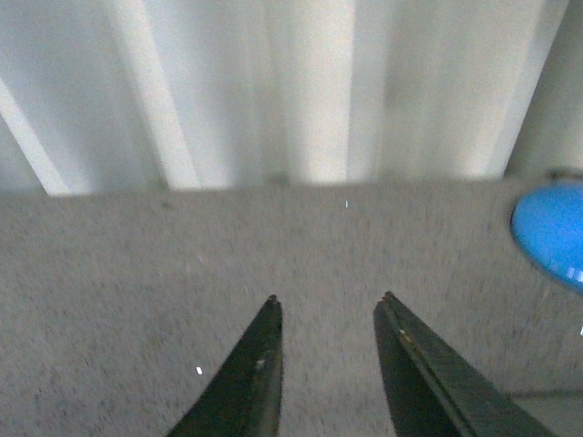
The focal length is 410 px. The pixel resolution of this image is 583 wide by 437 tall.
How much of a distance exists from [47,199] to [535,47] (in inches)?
19.51

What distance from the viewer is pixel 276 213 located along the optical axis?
40.7cm

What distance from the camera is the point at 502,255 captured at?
0.35 metres

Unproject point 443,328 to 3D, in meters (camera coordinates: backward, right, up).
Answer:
(-0.301, 0.112, -0.081)

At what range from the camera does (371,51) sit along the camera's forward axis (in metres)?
0.35

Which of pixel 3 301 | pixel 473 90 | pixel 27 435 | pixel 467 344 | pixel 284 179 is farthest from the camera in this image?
pixel 284 179

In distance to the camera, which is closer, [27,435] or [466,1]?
[27,435]

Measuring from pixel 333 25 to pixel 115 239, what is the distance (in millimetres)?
270

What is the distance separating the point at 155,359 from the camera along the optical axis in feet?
0.94

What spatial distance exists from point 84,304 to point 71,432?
104 mm

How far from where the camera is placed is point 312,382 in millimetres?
271

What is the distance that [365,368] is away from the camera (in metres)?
0.28

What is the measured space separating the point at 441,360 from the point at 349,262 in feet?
0.92

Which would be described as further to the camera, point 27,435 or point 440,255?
point 440,255

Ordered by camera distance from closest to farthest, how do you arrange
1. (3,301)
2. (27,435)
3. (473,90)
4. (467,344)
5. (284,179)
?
(27,435) < (467,344) < (3,301) < (473,90) < (284,179)

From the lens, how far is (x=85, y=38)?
353mm

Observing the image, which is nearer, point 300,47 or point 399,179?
point 300,47

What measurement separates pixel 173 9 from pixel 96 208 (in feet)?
0.70

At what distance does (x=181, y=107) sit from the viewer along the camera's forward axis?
373 millimetres

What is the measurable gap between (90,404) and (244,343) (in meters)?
0.24

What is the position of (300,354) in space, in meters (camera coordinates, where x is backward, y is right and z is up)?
(-0.287, 0.006, -0.096)

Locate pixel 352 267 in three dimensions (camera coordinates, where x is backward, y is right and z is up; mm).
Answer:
(-349, 52, -42)

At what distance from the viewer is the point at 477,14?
0.34m
